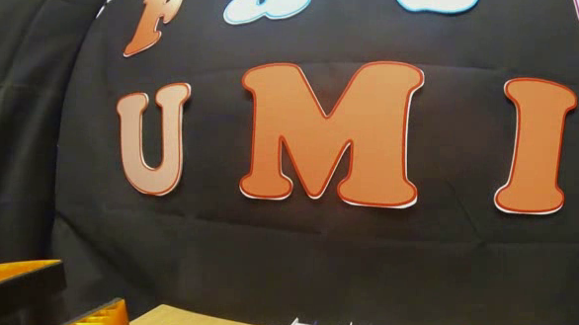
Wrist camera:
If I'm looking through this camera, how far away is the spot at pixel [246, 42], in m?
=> 0.653 metres
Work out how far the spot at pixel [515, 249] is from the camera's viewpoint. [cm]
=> 47.8 centimetres
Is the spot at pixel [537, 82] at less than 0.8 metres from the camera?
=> Yes
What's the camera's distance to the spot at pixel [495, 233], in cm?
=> 49.1 centimetres
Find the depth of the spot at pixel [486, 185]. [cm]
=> 49.0 centimetres
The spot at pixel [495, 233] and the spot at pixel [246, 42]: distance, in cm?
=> 67.4 centimetres
